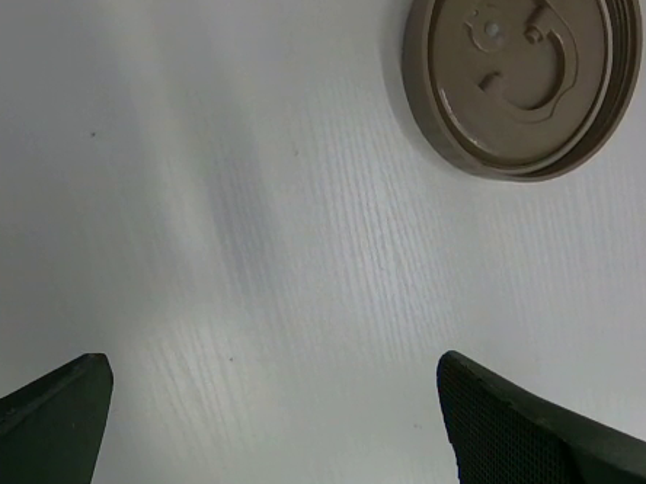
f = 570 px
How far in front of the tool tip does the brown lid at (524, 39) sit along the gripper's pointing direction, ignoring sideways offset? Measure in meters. Roughly 0.180 m.
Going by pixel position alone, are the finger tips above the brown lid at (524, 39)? No.
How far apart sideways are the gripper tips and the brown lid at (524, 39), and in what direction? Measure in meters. 0.118 m right.
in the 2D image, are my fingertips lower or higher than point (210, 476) Higher.
